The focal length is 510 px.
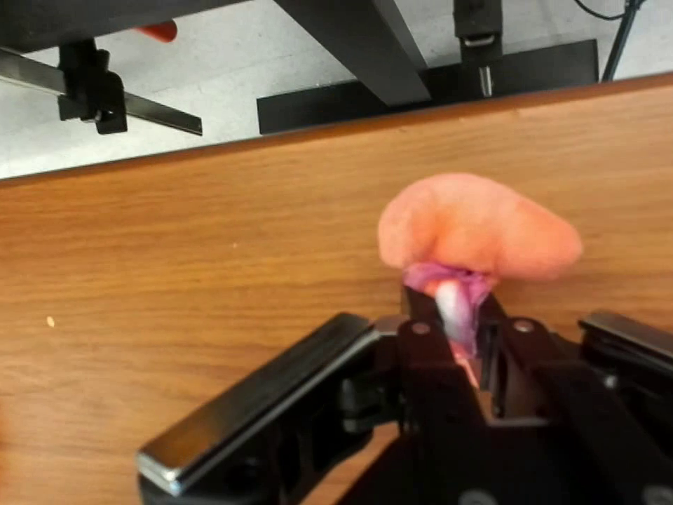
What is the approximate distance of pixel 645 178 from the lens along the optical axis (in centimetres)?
20.2

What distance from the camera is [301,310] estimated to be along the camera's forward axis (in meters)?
0.247

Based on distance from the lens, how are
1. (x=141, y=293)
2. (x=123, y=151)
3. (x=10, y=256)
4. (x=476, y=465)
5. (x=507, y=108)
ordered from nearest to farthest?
1. (x=476, y=465)
2. (x=507, y=108)
3. (x=141, y=293)
4. (x=10, y=256)
5. (x=123, y=151)

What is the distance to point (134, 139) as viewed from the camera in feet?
3.972

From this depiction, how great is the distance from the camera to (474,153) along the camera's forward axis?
21.9 cm

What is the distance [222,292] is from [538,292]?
14.8 centimetres

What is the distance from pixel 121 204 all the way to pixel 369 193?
131mm

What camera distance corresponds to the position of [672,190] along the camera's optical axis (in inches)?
7.84

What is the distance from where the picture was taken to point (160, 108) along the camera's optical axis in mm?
490

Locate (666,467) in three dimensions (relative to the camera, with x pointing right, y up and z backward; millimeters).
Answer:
(48, -31, -72)

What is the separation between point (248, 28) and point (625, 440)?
3.743 feet

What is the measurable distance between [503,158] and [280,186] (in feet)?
0.336

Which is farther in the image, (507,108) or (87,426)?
(87,426)

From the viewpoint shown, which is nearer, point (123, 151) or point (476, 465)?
point (476, 465)

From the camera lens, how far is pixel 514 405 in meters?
0.123

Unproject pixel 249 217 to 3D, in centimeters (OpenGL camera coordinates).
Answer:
(-4.2, 1.7, -25.1)

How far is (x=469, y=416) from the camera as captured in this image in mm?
88

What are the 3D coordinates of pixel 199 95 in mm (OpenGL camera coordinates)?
(-296, 340, -1133)

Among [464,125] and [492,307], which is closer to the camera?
[492,307]

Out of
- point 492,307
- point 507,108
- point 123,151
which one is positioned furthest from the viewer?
point 123,151

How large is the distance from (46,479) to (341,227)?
0.715 ft

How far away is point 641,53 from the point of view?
33.97 inches

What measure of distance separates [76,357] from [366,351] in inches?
8.73
